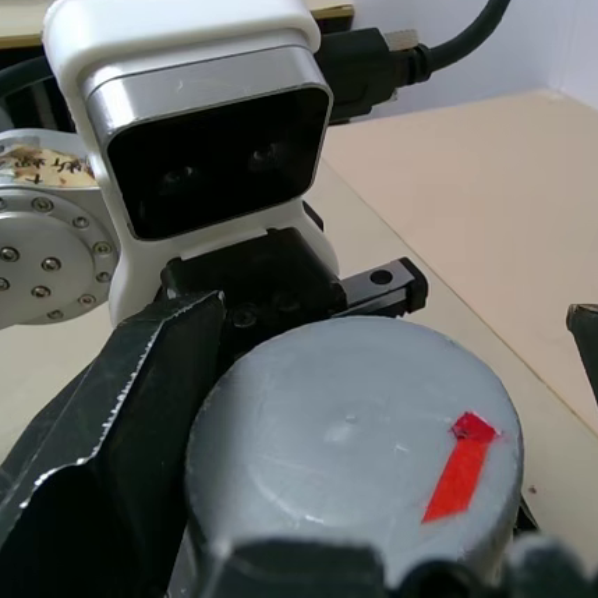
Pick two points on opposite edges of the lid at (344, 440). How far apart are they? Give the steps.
Real size ≈ 4.5 cm
Endpoints: (201, 410), (520, 478)
Size in the image = √((520 - 201)² + (478 - 410)²) = 326 px
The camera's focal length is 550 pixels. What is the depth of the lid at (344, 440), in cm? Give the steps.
Depth = focal length × real size / size in the image = 550 × 4.5 / 326 = 7.6 cm
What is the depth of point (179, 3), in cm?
9.3
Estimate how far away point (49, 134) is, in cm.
18.0
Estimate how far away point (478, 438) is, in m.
0.08
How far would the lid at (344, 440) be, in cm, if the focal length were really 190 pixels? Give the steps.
Depth = focal length × real size / size in the image = 190 × 4.5 / 326 = 2.6 cm
